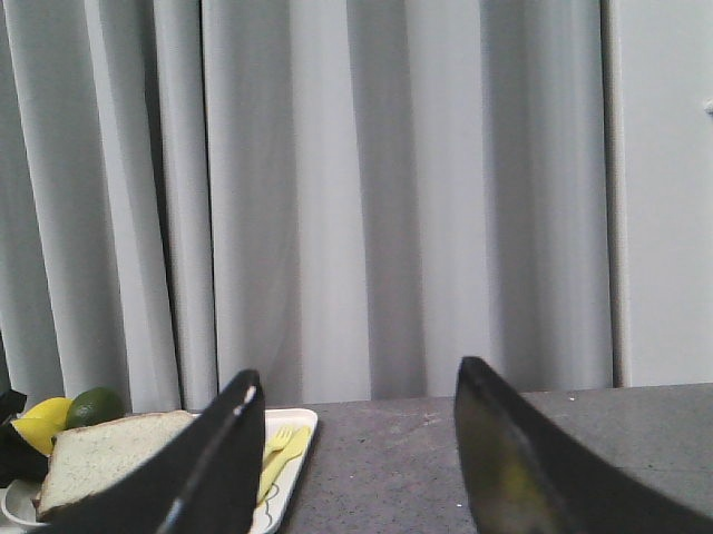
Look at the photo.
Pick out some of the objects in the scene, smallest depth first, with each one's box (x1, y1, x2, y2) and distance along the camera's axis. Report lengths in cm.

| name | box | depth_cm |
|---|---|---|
| bread slice | [37, 411, 194, 521] | 53.4 |
| yellow lemon | [11, 417, 61, 455] | 63.5 |
| yellow lemon | [22, 397, 72, 429] | 69.1 |
| gray curtain | [0, 0, 612, 411] | 76.3 |

